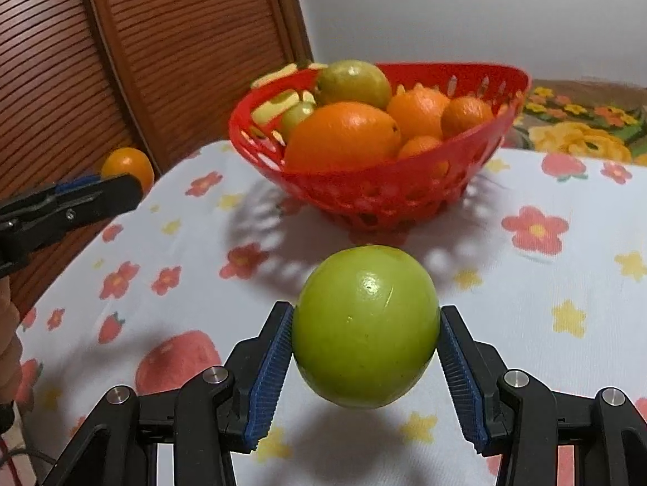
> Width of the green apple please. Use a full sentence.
To fit around the green apple, the fingers should spread 4.8 centimeters.
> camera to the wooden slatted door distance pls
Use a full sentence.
Measured from the camera, the wooden slatted door is 60.2 centimeters away.
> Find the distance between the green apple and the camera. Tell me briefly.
The depth of the green apple is 9.7 centimeters.
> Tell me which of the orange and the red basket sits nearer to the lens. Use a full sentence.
In the depth comparison of the orange and the red basket, the closer one is the orange.
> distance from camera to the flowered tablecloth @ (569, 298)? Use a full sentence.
The z-distance from the camera to the flowered tablecloth is 19.2 centimeters.
